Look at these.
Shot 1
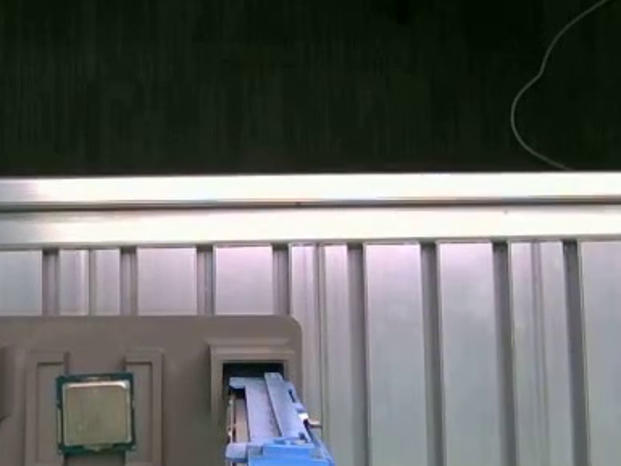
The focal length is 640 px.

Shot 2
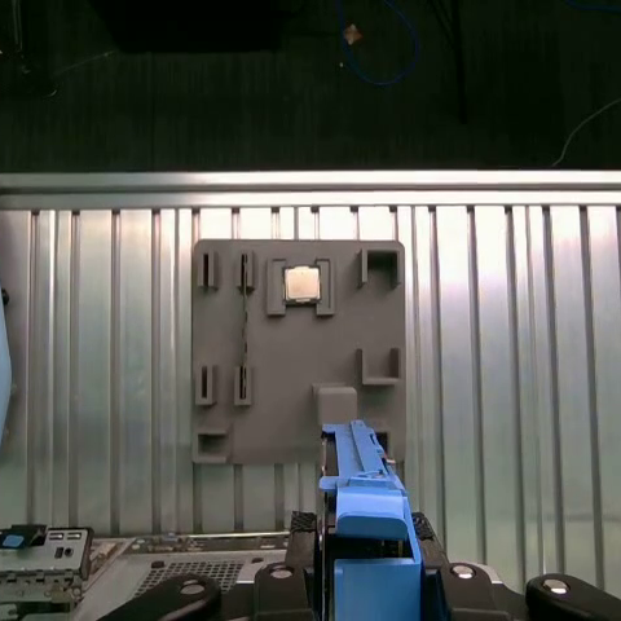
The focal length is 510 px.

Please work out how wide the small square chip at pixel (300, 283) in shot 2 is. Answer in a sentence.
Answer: I'd estimate 33 mm.
